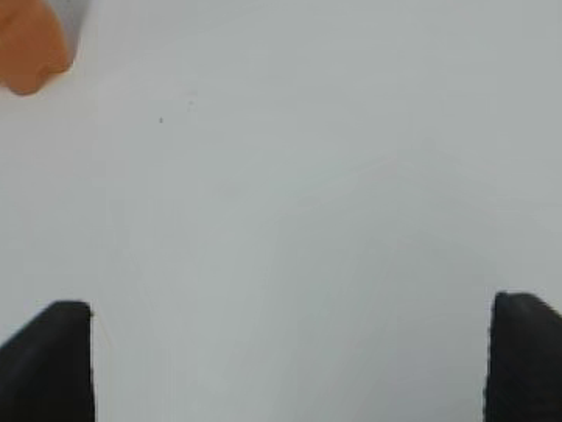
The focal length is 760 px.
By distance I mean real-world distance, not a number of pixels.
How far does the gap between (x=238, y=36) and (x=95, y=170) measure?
139 millimetres

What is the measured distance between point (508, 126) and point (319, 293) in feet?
0.527

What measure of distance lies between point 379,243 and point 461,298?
0.053 meters

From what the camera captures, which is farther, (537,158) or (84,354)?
(537,158)

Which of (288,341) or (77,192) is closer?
(288,341)

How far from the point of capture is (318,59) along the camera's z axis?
50.2cm

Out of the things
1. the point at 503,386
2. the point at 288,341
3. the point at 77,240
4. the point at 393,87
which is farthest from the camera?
the point at 393,87

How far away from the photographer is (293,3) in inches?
21.09

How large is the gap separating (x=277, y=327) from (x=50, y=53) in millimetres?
239

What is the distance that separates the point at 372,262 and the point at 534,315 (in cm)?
30.4

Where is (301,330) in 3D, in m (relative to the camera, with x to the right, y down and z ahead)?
(0.010, 0.061, 0.390)

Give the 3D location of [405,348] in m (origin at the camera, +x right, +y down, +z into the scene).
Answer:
(0.062, 0.068, 0.381)

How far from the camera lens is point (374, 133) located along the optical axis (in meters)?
0.463

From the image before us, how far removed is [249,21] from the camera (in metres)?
0.529

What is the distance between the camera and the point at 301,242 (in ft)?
1.380

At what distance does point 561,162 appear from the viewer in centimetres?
44.0

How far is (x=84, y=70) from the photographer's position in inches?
20.05

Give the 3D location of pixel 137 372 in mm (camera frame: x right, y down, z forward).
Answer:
(-71, 80, 382)

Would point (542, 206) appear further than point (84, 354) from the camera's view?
Yes

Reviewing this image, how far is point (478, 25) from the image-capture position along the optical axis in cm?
51.1

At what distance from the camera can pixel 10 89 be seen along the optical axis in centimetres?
49.9

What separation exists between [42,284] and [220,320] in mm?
100

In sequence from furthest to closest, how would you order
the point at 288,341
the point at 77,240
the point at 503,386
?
the point at 77,240
the point at 288,341
the point at 503,386
